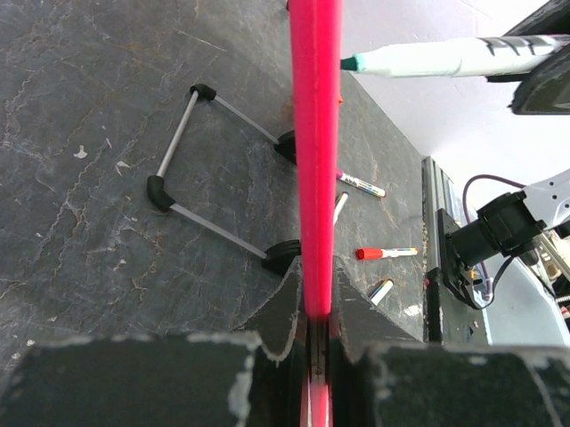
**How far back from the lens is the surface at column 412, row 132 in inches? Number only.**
32.4

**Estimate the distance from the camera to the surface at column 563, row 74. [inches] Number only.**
3.9

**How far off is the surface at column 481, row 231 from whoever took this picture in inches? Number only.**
22.1

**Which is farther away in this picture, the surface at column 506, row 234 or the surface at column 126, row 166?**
surface at column 506, row 234

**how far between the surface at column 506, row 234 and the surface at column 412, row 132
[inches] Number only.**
14.4

